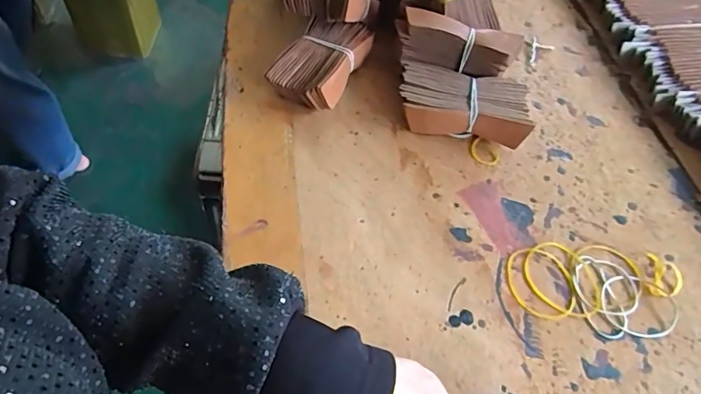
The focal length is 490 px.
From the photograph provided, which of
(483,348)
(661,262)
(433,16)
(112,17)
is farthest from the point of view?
(112,17)

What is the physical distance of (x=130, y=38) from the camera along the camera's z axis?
161.2 centimetres

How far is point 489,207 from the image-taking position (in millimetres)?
466

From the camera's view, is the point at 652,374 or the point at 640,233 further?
the point at 640,233

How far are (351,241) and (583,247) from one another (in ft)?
0.686

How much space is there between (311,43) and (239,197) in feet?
0.629

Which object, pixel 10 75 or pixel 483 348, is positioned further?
pixel 10 75

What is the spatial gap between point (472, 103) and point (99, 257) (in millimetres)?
366

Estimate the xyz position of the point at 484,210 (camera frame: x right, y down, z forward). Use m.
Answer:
(0.124, 0.012, 0.462)

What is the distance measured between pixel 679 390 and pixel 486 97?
29.6 cm

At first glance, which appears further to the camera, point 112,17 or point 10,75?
point 112,17

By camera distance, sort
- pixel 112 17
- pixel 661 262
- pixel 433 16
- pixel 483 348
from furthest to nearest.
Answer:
pixel 112 17 → pixel 433 16 → pixel 661 262 → pixel 483 348

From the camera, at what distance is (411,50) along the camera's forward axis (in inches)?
20.47

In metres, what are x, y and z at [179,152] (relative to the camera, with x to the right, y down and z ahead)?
(-0.555, -0.144, 1.547)

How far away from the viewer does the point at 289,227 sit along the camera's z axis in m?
0.430

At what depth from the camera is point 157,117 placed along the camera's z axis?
160.7 cm

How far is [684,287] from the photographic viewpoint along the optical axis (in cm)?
44.0

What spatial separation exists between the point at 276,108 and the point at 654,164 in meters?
0.393

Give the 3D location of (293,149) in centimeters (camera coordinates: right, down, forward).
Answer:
(-5.7, -4.7, 47.8)

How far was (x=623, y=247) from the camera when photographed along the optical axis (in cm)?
45.4

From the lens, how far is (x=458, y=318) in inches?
15.74

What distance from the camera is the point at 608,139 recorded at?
52.7 cm

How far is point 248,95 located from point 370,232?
0.662 feet
